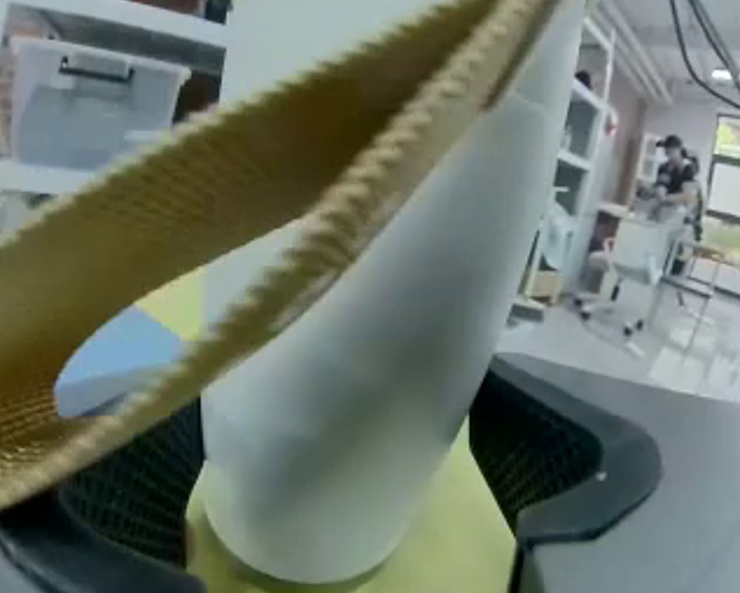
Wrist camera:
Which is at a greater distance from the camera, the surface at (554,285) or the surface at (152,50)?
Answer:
The surface at (554,285).
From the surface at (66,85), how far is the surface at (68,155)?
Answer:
Approx. 0.173 meters.
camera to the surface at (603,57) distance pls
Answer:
Approx. 1.890 meters.
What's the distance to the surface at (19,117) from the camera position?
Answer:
Approx. 0.500 meters.
